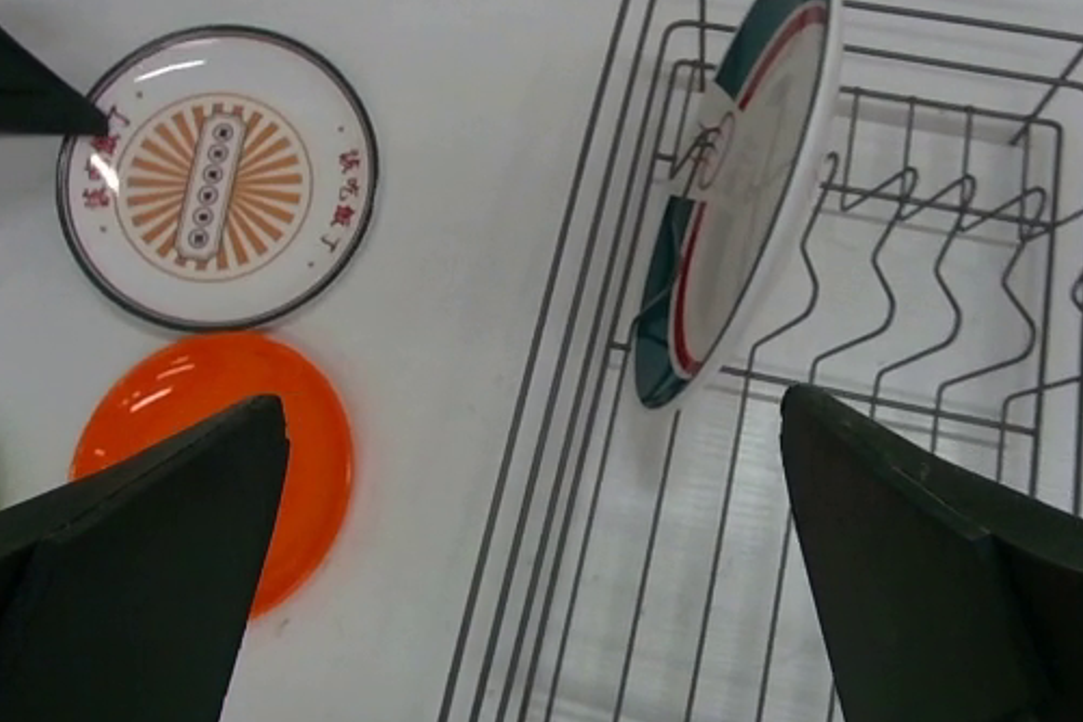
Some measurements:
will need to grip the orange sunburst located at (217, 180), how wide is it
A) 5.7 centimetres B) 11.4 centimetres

B)

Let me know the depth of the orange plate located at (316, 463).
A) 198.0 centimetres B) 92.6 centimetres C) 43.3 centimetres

C)

